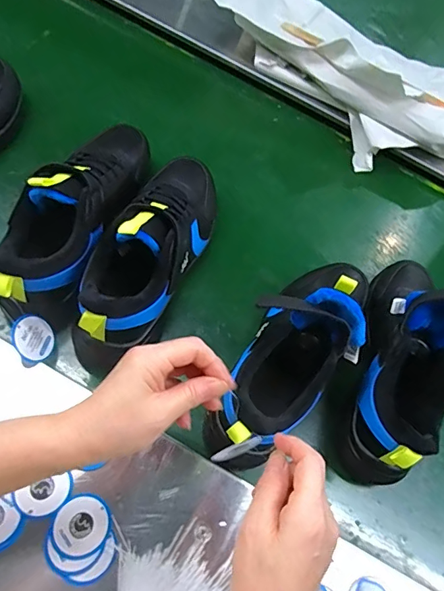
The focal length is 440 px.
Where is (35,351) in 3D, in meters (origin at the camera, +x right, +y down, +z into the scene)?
(-0.186, 0.056, 0.453)

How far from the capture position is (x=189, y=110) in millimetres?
676

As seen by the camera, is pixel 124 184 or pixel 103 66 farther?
pixel 103 66

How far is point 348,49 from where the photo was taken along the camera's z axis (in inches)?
25.56

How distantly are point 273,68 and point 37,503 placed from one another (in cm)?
66.7

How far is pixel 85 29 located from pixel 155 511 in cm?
73.2

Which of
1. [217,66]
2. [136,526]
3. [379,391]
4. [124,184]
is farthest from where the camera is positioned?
[217,66]

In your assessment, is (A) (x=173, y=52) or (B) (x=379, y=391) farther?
(A) (x=173, y=52)

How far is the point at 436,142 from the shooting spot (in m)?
0.658

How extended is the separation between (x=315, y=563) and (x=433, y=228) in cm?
56.0

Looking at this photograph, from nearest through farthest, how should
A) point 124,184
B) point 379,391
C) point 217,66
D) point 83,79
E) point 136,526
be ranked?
point 136,526 → point 379,391 → point 124,184 → point 83,79 → point 217,66

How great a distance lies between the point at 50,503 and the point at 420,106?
0.686m

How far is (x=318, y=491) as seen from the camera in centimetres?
29.5

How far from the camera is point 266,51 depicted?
0.706 m

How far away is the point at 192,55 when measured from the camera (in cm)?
74.7

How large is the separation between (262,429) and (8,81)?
55.0 cm

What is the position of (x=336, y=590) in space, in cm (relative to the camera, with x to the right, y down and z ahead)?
(10.5, 26.9, 41.2)

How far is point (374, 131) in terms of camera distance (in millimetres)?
683

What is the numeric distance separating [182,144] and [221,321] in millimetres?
284

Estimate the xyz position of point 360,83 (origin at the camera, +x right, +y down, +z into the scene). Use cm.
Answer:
(21.2, -32.5, 66.6)

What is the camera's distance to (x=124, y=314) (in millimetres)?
427

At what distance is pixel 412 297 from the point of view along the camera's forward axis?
460 millimetres
